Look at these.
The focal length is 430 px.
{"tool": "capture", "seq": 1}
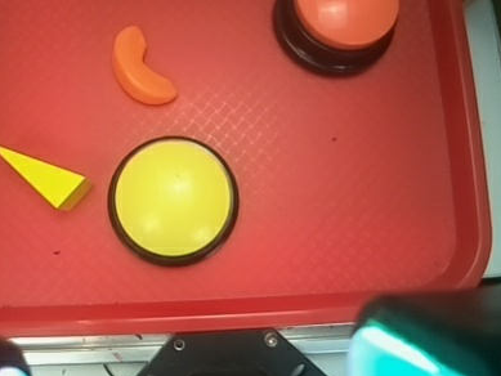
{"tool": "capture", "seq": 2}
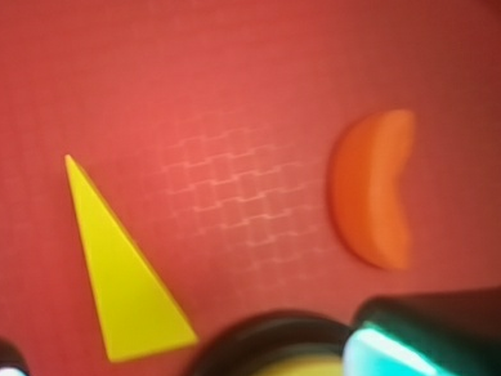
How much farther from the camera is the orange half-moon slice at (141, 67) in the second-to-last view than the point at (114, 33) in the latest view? 12.9 cm.
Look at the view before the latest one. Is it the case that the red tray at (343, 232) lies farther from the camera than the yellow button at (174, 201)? Yes.
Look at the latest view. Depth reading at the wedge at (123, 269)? 11.6 cm.
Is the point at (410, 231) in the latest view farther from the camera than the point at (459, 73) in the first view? No.
